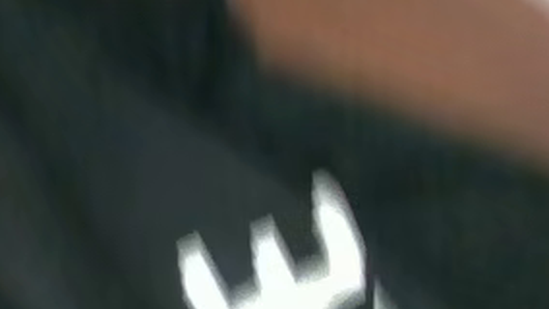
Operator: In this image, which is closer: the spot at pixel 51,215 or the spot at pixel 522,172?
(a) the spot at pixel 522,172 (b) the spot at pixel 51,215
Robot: (b)
